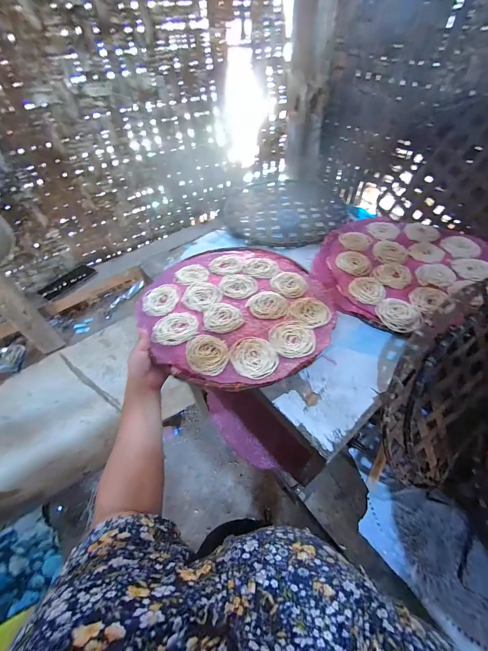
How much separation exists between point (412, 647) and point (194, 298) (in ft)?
1.73

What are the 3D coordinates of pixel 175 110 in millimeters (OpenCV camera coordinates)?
(-191, -596, 759)

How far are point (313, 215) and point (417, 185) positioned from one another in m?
0.29

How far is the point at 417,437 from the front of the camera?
1.531 feet

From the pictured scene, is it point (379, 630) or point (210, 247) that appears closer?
point (379, 630)

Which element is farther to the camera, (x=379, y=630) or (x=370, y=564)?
(x=370, y=564)

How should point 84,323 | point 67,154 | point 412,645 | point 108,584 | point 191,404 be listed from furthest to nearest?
point 191,404
point 84,323
point 67,154
point 412,645
point 108,584

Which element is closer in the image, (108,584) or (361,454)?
(108,584)

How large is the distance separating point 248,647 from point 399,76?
1.06 metres

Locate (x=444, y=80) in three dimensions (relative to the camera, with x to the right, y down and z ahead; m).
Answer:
(0.464, -0.566, 0.635)

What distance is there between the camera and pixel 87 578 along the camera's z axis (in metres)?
0.22

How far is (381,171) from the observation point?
866 mm

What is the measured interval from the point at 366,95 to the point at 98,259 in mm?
919

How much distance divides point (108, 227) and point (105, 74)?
355 millimetres

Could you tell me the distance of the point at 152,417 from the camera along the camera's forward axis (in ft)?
1.42

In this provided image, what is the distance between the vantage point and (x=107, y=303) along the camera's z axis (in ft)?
2.91

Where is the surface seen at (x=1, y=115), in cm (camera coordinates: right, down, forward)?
(-50.3, -43.6, 57.0)

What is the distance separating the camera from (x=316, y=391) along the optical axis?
0.46 meters

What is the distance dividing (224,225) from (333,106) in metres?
0.52

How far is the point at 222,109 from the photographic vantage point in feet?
2.70

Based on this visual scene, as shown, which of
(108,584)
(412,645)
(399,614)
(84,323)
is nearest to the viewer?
(108,584)

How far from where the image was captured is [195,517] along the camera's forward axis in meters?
1.16

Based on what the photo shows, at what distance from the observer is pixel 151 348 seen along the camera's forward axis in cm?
48.7
